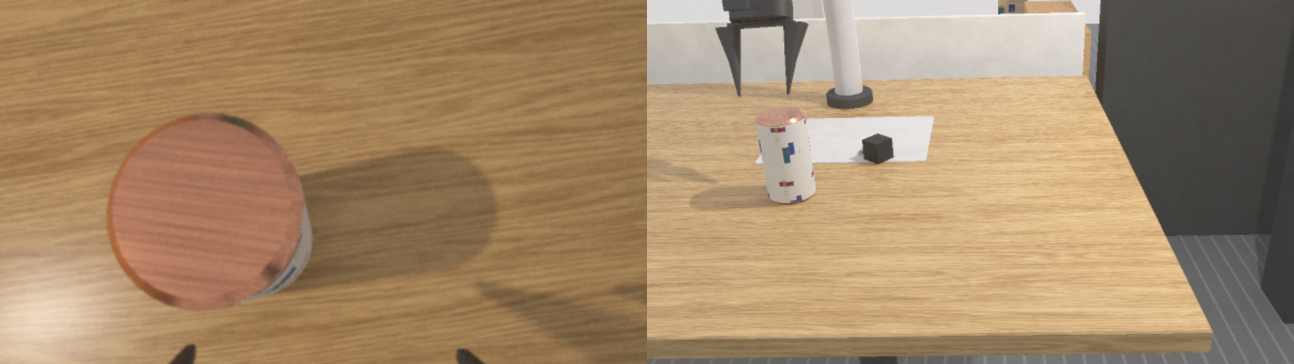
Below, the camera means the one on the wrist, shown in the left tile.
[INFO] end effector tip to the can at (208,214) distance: 5.5 centimeters
